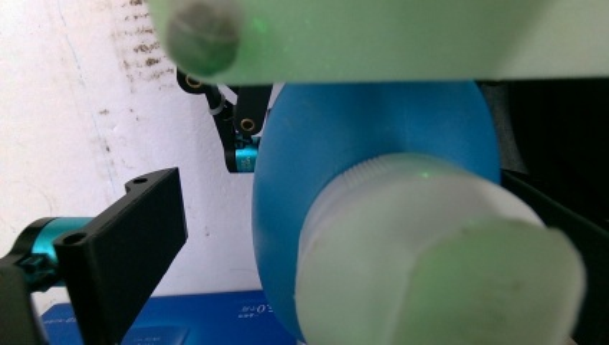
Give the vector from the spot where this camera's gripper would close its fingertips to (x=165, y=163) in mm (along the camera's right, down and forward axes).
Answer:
(-132, -16, 162)

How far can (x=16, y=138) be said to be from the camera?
0.266 metres

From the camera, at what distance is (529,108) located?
0.325 m

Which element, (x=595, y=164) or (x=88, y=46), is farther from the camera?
(x=595, y=164)

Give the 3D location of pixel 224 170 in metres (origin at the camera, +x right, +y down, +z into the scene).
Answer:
(-0.071, -0.002, 0.278)

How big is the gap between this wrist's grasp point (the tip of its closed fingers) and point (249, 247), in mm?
207

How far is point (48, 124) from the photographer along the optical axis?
0.263 meters

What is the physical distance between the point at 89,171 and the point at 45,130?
0.048 m

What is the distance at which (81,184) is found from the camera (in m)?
0.279

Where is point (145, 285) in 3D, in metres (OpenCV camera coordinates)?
(-0.040, 0.029, 0.079)

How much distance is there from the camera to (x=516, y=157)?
1.150ft

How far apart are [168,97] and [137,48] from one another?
44 mm

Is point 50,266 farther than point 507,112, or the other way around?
point 507,112

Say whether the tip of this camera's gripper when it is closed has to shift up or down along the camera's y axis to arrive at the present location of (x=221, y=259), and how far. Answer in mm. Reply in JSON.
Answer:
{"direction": "down", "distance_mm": 77}

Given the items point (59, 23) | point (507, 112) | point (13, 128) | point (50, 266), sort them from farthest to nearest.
point (507, 112) > point (13, 128) > point (59, 23) > point (50, 266)

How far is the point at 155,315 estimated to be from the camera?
28.6cm

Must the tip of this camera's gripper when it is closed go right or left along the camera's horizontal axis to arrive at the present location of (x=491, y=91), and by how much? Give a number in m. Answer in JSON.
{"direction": "right", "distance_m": 0.201}

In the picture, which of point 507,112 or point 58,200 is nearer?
point 58,200

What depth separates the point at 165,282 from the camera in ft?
1.005

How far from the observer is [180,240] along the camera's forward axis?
0.320ft

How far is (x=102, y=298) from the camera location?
63 mm

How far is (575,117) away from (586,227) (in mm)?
303

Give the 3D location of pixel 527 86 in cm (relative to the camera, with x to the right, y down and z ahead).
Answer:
(23.3, -8.9, 32.3)

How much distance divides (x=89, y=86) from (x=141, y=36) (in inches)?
2.42

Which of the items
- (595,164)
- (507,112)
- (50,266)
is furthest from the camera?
(507,112)

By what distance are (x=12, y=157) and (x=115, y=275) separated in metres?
0.298

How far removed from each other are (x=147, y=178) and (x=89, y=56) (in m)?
0.226
